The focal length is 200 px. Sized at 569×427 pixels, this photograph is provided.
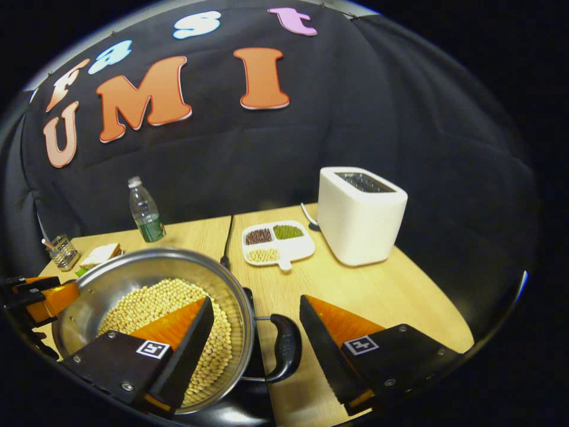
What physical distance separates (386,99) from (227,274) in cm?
83.9

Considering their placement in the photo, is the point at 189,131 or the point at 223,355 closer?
the point at 223,355

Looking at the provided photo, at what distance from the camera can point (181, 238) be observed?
0.448 m

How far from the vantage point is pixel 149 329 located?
7.0 cm

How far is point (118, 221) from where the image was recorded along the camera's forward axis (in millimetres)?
535

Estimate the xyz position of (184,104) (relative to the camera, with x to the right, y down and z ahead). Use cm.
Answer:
(-28.4, -38.4, 42.5)

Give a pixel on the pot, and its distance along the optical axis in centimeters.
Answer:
(141, 302), 18.4 centimeters

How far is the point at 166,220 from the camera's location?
1.961ft

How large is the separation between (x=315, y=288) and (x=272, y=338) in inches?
4.84

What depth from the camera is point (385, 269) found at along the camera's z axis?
0.317 m

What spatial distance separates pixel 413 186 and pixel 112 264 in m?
0.969

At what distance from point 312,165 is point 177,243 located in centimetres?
50.5

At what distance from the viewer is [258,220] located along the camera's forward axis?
1.717 feet

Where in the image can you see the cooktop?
(233, 412)

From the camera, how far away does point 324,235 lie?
1.361 ft

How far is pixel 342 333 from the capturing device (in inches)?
3.29

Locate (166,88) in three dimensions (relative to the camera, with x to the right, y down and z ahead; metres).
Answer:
(-0.329, -0.443, 0.366)

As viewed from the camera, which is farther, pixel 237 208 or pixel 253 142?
pixel 237 208

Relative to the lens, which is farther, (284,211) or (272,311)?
(284,211)
